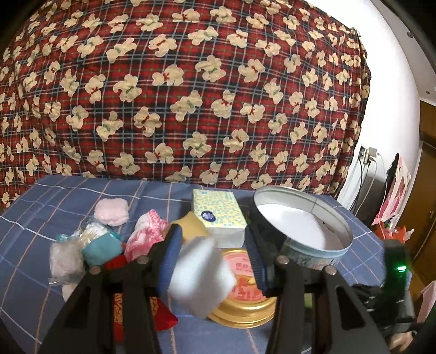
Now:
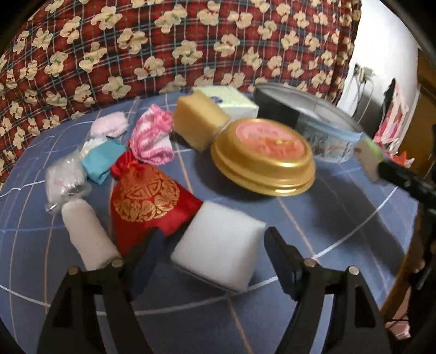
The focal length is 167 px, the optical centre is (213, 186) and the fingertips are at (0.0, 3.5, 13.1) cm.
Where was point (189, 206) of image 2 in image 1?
[164, 322]
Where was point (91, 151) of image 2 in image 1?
[91, 242]
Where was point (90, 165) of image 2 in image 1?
[88, 255]
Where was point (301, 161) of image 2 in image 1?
[263, 304]
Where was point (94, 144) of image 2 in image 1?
[95, 233]
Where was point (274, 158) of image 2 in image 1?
[240, 302]
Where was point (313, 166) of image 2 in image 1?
[274, 306]
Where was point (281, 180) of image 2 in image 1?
[243, 317]
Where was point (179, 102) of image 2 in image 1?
[173, 226]
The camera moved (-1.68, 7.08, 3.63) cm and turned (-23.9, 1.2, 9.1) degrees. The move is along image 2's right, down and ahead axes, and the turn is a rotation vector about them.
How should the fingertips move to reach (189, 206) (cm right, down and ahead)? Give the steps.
Same point in image 1: (164, 322)
Lens distortion: too large to triangulate
Estimated depth ≈ 13.9 cm
Right of the camera = (x − centre x) × depth ÷ focal length = (189 − 213) × 13.9 ÷ 167 = -2.0 cm
Down from the camera = (y − centre y) × depth ÷ focal length = (206 − 186) × 13.9 ÷ 167 = 1.7 cm
Offset = (right, down, depth) − fingertips = (-2.0, 1.7, 13.9) − (0.0, 3.5, 13.1) = (-2.0, -1.8, 0.8) cm
Between the fingers? maybe
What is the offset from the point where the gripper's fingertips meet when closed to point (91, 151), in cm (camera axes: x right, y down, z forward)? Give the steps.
Same point in image 1: (91, 242)
Lens distortion: too large to triangulate
Estimated depth ≈ 16.5 cm
Right of the camera ≈ -15.3 cm
Down from the camera ≈ -4.3 cm
Offset = (right, down, depth) − fingertips = (-15.3, -4.3, 16.5) − (0.0, 3.5, 13.1) = (-15.3, -7.8, 3.4) cm
Between the fingers? no
